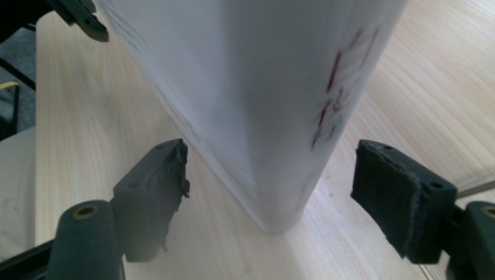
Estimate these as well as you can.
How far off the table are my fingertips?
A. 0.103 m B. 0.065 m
A. 0.103 m
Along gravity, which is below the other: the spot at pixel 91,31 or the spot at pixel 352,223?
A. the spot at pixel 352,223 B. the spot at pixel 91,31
A. the spot at pixel 352,223
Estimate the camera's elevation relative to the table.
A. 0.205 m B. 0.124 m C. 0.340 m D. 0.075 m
A. 0.205 m
